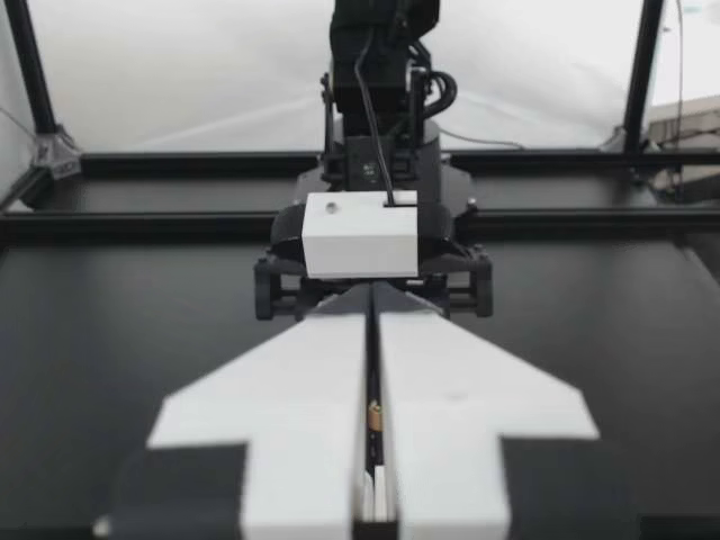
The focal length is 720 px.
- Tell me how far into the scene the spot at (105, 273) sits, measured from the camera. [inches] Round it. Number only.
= 27
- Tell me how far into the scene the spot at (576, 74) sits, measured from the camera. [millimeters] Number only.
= 899
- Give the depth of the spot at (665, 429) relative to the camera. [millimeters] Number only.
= 499
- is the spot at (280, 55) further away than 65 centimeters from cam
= yes
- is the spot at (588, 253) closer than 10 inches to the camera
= no
